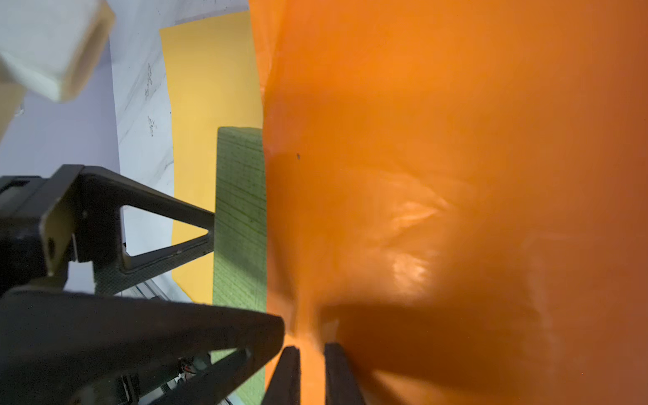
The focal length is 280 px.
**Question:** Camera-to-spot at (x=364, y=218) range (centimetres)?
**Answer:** 8.1 cm.

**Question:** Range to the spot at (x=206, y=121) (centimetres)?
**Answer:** 28.3 cm.

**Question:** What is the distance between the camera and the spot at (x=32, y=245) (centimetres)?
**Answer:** 8.7 cm.

